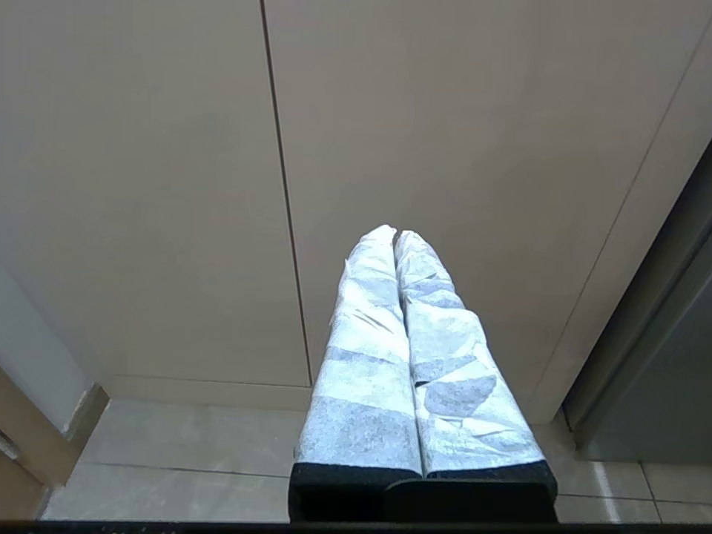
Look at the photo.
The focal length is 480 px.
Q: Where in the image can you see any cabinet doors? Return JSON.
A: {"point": [469, 149]}
